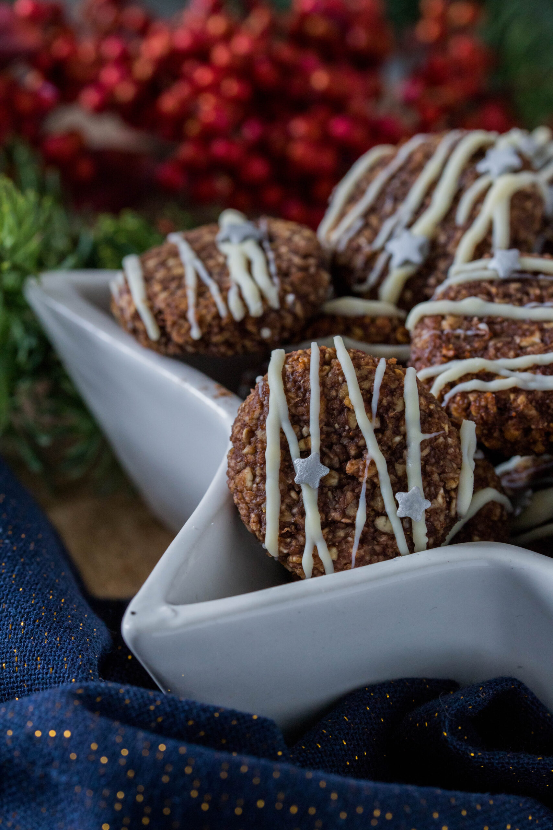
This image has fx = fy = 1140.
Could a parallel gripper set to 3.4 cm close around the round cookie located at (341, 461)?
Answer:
no
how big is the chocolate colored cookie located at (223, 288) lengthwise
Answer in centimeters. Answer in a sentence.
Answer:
Lengthwise, the chocolate colored cookie located at (223, 288) comes in at around 5.5 cm.
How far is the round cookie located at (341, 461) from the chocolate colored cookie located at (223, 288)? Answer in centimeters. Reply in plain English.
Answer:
Straight-line distance, the round cookie located at (341, 461) to the chocolate colored cookie located at (223, 288): 6.4 cm.
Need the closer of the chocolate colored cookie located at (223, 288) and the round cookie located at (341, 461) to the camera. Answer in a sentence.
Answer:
Looking at the chocolate colored cookie located at (223, 288) and the round cookie located at (341, 461), what sits nearer the lens is the round cookie.
